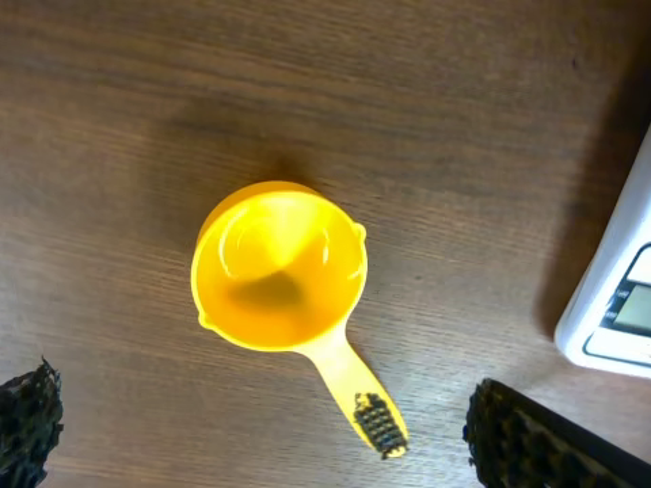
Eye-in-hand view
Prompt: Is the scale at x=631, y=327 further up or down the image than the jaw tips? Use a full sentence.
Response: In the image, the scale at x=631, y=327 appears further up.

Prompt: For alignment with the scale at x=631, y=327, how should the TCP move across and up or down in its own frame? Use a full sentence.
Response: The in-plane displacement from the gripper axis to the scale at x=631, y=327 amounts to 16.0 cm to the right and 4.5 cm down.

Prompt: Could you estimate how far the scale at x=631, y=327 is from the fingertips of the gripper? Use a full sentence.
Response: The Euclidean distance from the gripper fingertips to the scale is 18.7 cm.

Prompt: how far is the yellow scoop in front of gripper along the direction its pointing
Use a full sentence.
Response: The yellow scoop lies ahead of the gripper tips, along the gripper axis, by 9.5 cm.

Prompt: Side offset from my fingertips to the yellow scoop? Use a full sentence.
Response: The left-right offset of the yellow scoop with respect to the end effector is 0.4 cm to the right.

